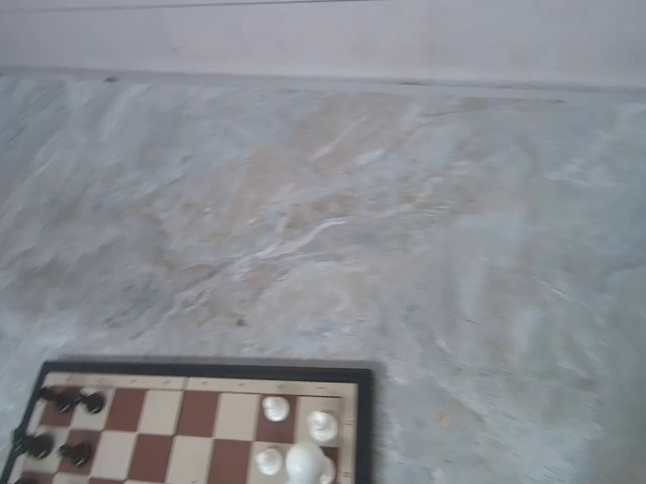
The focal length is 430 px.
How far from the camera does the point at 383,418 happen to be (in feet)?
1.006

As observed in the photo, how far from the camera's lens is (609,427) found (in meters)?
0.281

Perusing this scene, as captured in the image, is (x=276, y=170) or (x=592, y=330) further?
(x=276, y=170)

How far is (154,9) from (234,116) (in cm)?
16.5

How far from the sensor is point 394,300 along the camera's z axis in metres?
0.353

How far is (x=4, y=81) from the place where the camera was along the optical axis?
2.151 ft

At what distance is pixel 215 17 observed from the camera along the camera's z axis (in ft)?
1.693

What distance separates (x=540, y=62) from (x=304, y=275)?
12.19 inches

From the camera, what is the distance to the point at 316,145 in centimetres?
45.9

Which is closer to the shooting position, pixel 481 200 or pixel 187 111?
pixel 481 200

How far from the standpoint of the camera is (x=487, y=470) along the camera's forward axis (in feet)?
0.915

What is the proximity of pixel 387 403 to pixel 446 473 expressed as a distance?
0.057m

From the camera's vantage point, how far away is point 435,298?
34.8 centimetres

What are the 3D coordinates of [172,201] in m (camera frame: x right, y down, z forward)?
(-0.164, -0.039, 0.457)

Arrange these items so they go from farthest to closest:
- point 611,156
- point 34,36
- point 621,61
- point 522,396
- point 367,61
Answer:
point 34,36
point 367,61
point 621,61
point 611,156
point 522,396

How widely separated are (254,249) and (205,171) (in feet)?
0.396

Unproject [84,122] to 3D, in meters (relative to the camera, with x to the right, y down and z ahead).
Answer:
(-0.317, -0.147, 0.562)

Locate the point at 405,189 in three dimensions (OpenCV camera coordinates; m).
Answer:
(0.076, -0.043, 0.409)

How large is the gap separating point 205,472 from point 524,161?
0.361 meters

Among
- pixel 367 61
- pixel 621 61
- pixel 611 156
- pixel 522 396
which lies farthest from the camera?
pixel 367 61

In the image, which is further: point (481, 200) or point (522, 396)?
point (481, 200)

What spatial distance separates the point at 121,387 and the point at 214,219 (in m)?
0.173

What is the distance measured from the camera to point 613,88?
1.451 feet
